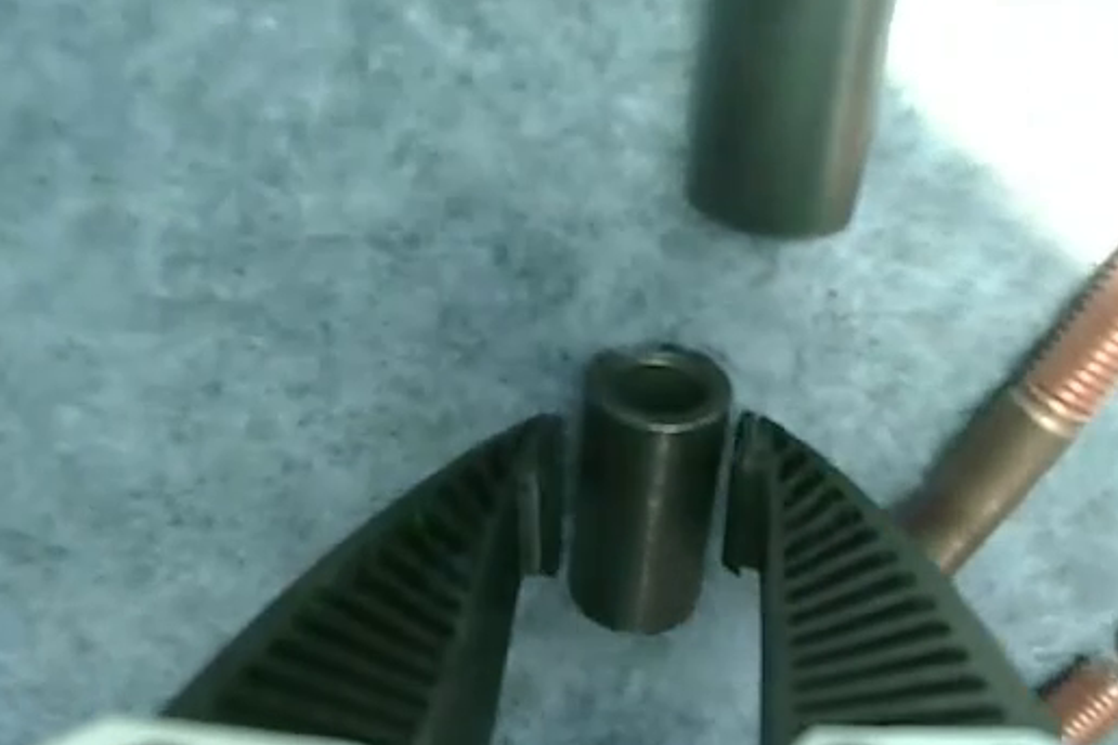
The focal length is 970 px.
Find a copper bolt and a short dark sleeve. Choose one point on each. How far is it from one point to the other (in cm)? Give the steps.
Copper bolt: pixel (1067, 399), depth: about 11.5 cm
Short dark sleeve: pixel (653, 510), depth: about 11.3 cm
Difference in the image plane: about 5.0 cm
Depth difference = 11.5 - 11.3 = 0.2 cm
Distance = sqrt(difference in the image plane^2 + depth difference^2) = sqrt(5.0^2 + 0.2^2) = 5.0 cm
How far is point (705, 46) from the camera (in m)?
0.098
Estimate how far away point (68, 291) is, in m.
0.120
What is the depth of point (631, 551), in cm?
11.8
